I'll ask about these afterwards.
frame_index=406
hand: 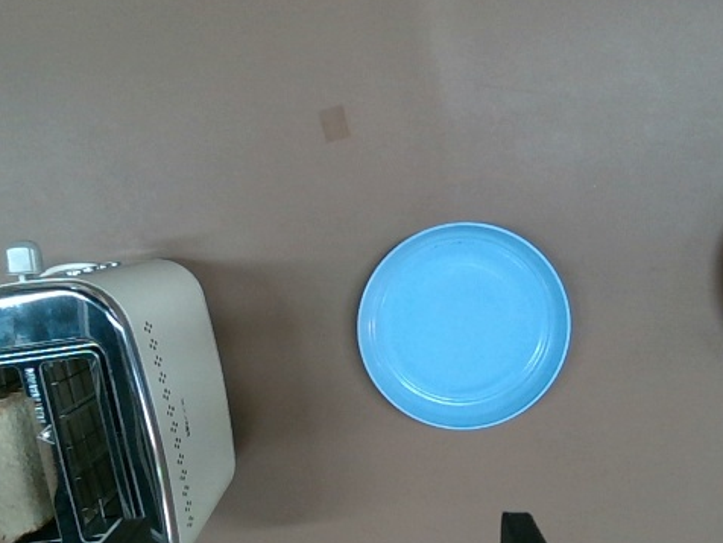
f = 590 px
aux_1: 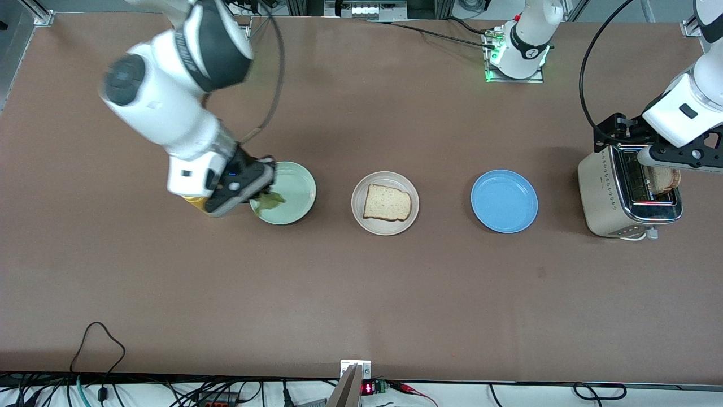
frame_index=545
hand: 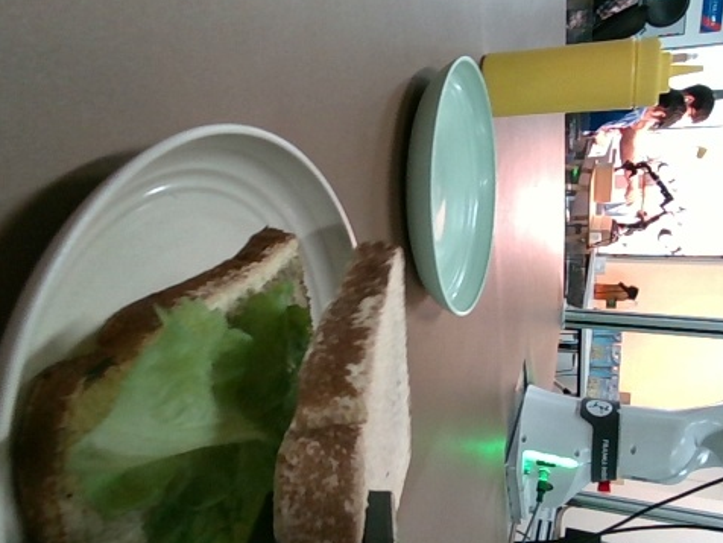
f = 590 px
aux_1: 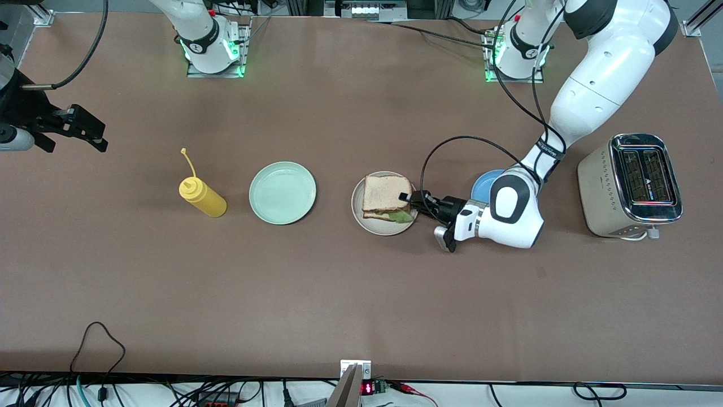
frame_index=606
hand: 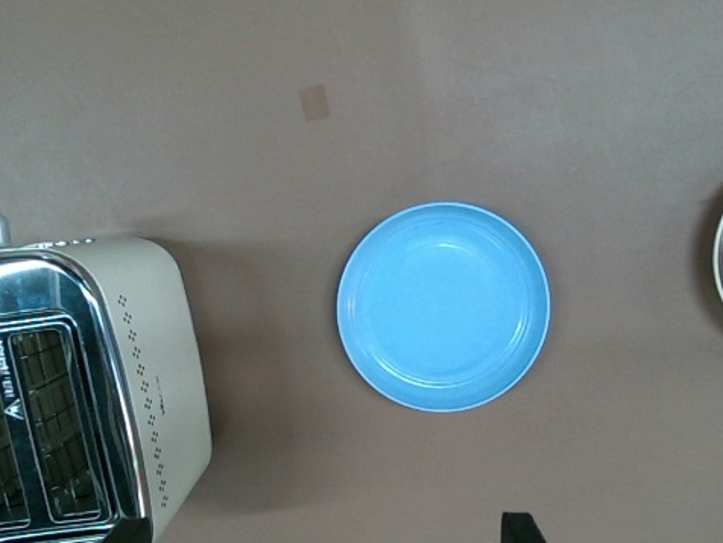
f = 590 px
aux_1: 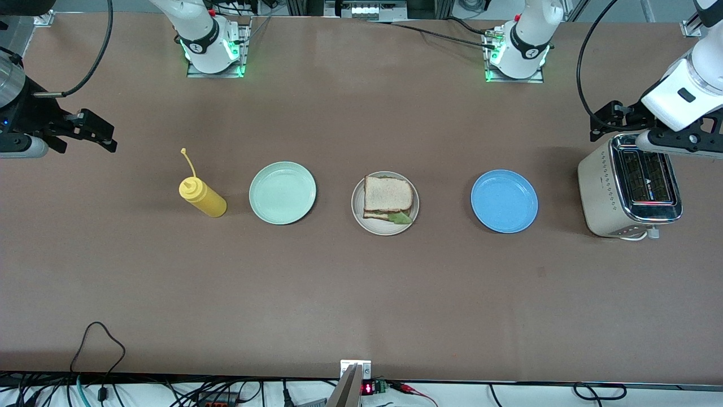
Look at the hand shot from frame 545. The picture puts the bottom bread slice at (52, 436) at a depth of 15.0 cm.
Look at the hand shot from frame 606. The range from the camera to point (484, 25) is 54.5 cm.
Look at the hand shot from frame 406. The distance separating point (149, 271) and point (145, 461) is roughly 16.1 cm.
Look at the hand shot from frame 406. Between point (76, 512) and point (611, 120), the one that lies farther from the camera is point (611, 120).
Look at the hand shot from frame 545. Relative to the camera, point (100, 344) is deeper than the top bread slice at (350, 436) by 4.6 cm.
